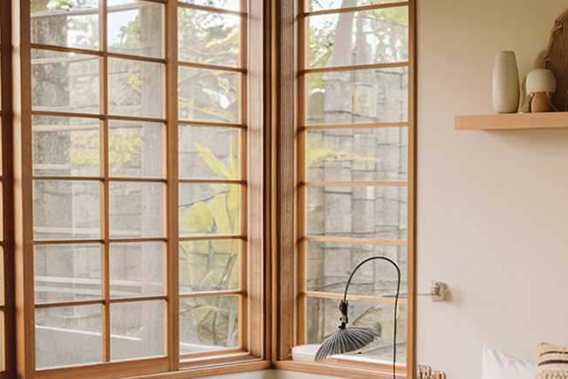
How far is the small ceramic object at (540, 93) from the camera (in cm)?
507.0
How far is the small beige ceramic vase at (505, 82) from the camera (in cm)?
517.6
